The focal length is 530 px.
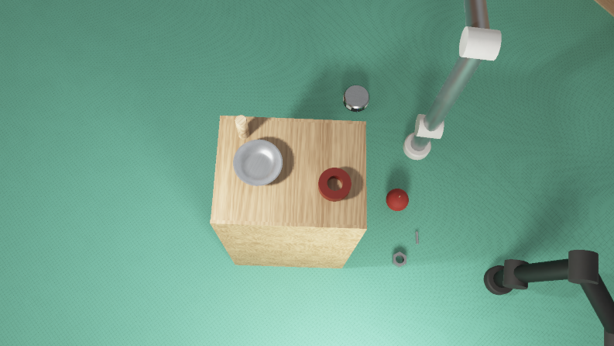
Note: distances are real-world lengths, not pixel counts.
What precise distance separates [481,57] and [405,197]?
0.560 m

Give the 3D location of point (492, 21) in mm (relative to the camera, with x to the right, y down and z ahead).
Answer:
(652, -534, 1853)

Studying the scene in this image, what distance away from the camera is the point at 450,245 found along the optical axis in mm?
1591

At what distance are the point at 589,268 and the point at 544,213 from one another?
1.498 ft

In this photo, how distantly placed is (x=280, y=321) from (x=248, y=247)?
33.8 centimetres

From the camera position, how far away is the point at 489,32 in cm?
109.6

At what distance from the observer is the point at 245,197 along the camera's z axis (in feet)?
3.514

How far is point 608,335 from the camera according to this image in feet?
4.135

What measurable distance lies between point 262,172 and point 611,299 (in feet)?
2.835

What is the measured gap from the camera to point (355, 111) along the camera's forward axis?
5.620 ft

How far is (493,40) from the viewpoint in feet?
3.581

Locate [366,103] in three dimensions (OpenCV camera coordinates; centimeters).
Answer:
(19.2, -22.3, 169.7)

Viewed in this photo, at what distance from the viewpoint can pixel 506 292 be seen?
4.985 feet

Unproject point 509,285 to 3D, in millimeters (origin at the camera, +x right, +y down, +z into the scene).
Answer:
(541, 298, 1410)

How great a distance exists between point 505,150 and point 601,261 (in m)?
0.433

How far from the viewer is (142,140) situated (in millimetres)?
1665

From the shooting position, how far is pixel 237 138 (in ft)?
3.646

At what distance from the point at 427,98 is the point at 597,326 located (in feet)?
2.778
